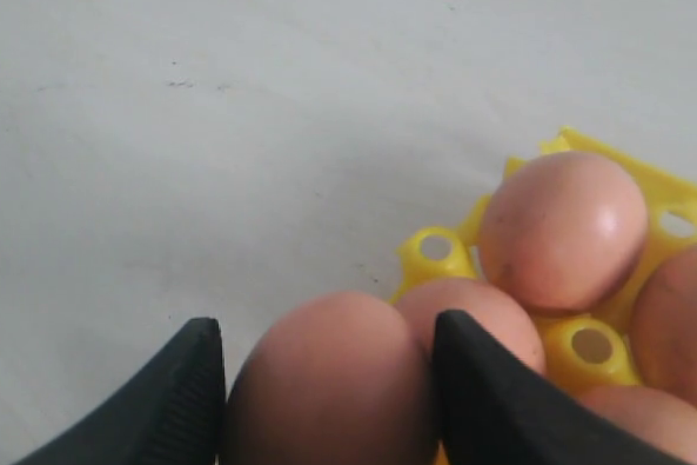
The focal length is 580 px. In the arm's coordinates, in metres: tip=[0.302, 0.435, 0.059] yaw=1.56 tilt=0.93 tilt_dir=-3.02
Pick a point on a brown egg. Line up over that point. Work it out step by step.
Brown egg: pixel (328, 409)
Where the gripper would land: (326, 357)
Error right in the picture ≈ 0.002 m
Error up in the picture ≈ -0.014 m
Picture right, in the arm's axes = (cos(yaw), sin(yaw)) = (cos(1.56), sin(1.56)) = (0.011, 1.000)
Picture up, in the arm's axes = (-sin(yaw), cos(yaw)) = (-1.000, 0.011)
Move = error right * picture right + error up * picture up = 0.002 * (0.011, 1.000) + (-0.014) * (-1.000, 0.011) = (0.014, 0.002) m
New position = tip + move = (0.302, 0.435) + (0.014, 0.002) = (0.316, 0.437) m
Length of the move = sqrt(0.014^2 + 0.002^2) = 0.014 m
Lined up before moving (within 0.02 m)? 0.014 < 0.02, so yes
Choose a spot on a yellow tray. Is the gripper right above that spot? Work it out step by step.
Yellow tray: pixel (434, 253)
Where the gripper would land: (326, 357)
Error right in the picture ≈ 0.027 m
Error up in the picture ≈ 0.043 m
Picture right, in the arm's axes = (cos(yaw), sin(yaw)) = (cos(1.56), sin(1.56)) = (0.011, 1.000)
Picture up, in the arm's axes = (-sin(yaw), cos(yaw)) = (-1.000, 0.011)
Move = error right * picture right + error up * picture up = 0.027 * (0.011, 1.000) + 0.043 * (-1.000, 0.011) = (-0.043, 0.027) m
New position = tip + move = (0.302, 0.435) + (-0.043, 0.027) = (0.259, 0.462) m
Length of the move = sqrt((-0.043)^2 + 0.027^2) = 0.051 m
Lined up (within 0.02 m)? 0.051 >= 0.02, so no
